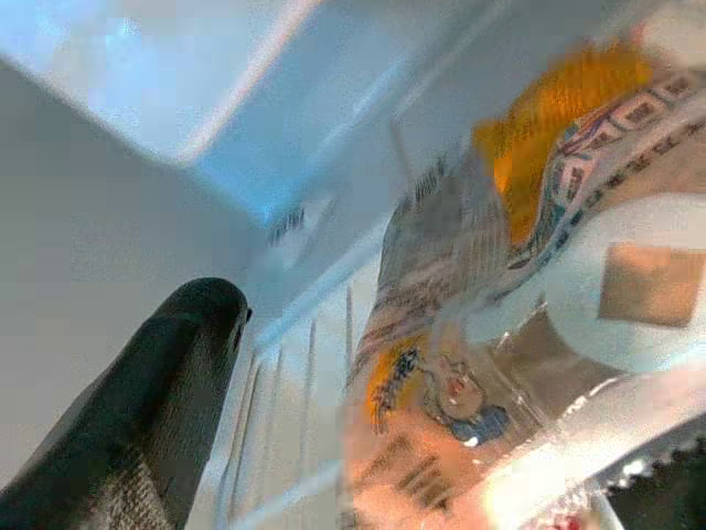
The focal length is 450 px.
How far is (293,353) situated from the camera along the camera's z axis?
0.820ft

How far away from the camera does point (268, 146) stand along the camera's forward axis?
1.093ft

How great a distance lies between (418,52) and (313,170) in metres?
0.114

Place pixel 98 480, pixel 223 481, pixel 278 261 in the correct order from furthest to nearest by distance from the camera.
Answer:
pixel 278 261 → pixel 223 481 → pixel 98 480

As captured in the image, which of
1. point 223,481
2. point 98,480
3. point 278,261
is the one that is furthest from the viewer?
point 278,261

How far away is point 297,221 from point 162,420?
0.258 metres

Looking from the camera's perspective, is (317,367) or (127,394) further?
(317,367)

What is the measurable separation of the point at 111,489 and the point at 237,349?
4.2 centimetres

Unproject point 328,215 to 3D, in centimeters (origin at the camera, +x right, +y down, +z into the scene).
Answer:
(-1.5, -3.0, 29.4)

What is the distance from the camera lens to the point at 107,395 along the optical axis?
0.206ft

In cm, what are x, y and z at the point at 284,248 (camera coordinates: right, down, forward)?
(-4.7, -0.9, 30.9)

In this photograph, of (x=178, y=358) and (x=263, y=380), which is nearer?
(x=178, y=358)

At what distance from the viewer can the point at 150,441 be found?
0.061m

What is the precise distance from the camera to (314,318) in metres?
0.251

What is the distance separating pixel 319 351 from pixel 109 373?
0.170 m

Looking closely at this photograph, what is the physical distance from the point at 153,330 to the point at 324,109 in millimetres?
269

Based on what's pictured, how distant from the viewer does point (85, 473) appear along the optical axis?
0.178 ft

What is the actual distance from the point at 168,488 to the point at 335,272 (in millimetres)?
193

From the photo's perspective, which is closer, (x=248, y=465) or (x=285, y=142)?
(x=248, y=465)

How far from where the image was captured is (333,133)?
0.328 metres

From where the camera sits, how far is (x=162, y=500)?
6.5 centimetres

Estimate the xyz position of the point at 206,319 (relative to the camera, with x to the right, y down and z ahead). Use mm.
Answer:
(-26, 11, 81)

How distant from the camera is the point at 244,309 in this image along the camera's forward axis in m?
0.099
